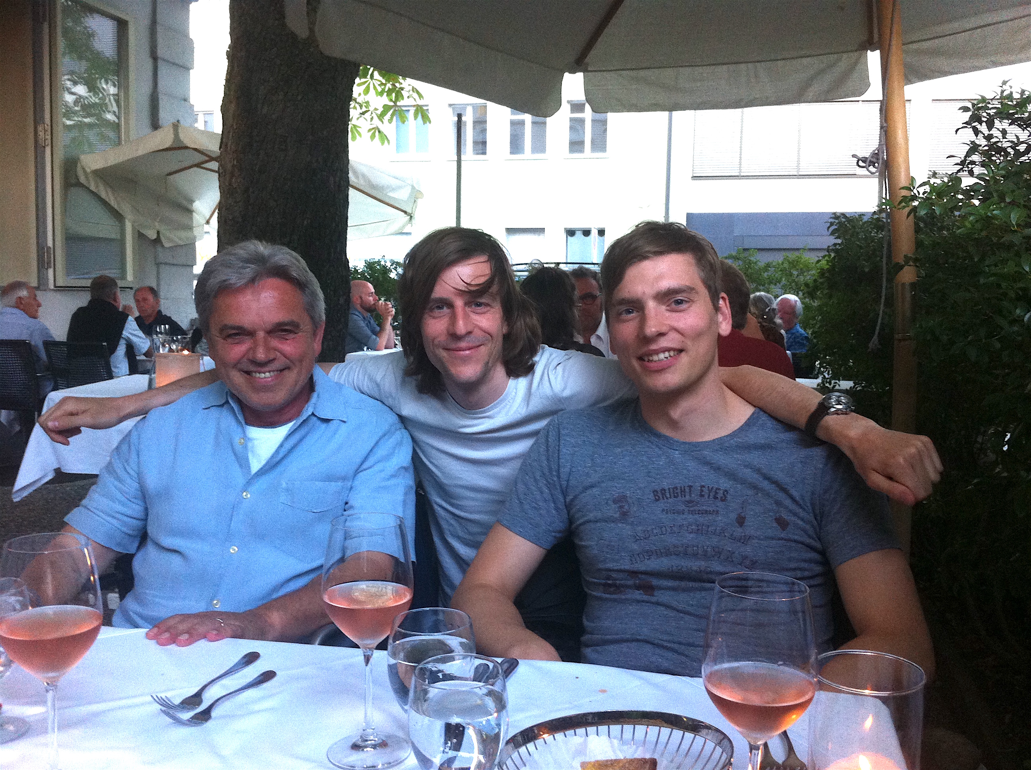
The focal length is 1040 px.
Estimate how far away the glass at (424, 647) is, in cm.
106.2
